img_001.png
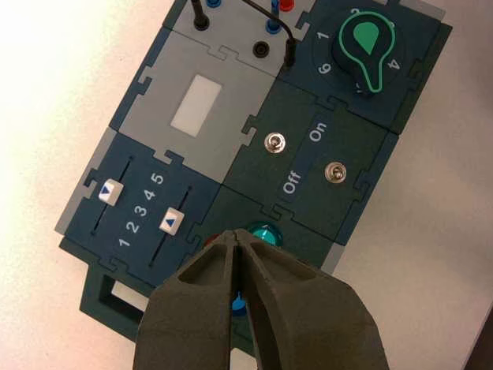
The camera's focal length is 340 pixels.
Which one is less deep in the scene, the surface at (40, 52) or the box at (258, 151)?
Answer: the box at (258, 151)
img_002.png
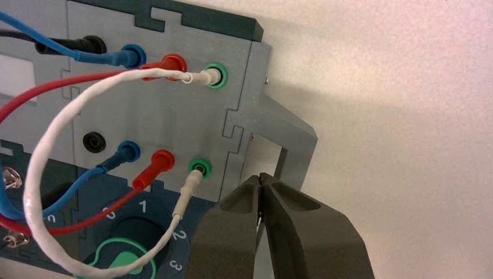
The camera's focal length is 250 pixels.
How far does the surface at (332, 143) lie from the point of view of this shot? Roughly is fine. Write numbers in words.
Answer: eighteen centimetres
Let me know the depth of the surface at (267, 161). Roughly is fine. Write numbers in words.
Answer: nineteen centimetres
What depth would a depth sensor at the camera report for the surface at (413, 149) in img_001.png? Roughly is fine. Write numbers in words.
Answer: thirty-seven centimetres
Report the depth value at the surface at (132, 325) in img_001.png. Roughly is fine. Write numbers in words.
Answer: twenty-seven centimetres
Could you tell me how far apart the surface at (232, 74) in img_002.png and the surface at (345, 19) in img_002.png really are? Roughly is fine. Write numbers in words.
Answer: eight centimetres
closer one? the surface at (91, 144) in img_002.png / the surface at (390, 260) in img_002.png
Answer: the surface at (91, 144) in img_002.png
